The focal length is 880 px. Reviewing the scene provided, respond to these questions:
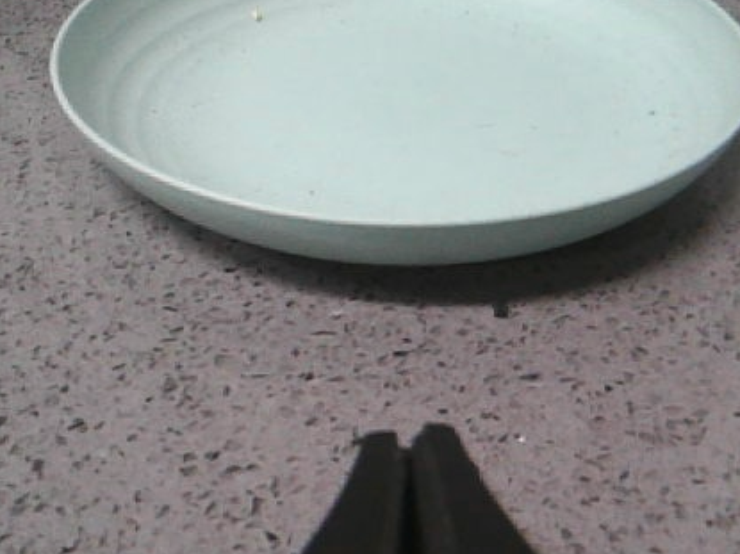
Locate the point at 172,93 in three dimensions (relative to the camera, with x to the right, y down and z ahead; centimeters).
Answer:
(-6.1, -5.7, 27.2)

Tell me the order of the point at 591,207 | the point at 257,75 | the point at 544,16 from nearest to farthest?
the point at 591,207 < the point at 257,75 < the point at 544,16

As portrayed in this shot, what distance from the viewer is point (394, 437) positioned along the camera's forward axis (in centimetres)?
11.1

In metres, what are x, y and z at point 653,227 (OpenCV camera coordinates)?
(0.074, -0.013, 0.226)

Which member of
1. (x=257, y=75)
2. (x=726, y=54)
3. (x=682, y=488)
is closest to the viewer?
(x=682, y=488)

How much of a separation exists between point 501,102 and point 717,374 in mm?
118

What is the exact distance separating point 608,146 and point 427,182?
0.184ft

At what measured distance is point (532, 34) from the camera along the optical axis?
30.5cm

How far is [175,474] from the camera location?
0.543 ft

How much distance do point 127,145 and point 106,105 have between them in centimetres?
1.8

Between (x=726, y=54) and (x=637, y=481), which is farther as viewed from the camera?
(x=726, y=54)

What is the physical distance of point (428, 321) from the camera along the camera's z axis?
198 mm

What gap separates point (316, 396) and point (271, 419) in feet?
0.03

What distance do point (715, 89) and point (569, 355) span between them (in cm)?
10.7

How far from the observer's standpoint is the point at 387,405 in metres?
0.18

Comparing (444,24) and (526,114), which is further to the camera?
(444,24)

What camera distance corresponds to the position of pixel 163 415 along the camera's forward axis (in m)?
0.18

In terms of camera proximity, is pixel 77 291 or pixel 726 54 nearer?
pixel 77 291

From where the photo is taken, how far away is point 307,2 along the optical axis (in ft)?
1.05

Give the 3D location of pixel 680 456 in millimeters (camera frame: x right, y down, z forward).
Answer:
(60, 35, 169)

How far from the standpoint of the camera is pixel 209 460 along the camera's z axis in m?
0.17

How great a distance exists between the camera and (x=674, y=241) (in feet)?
0.72

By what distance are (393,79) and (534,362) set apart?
128 mm
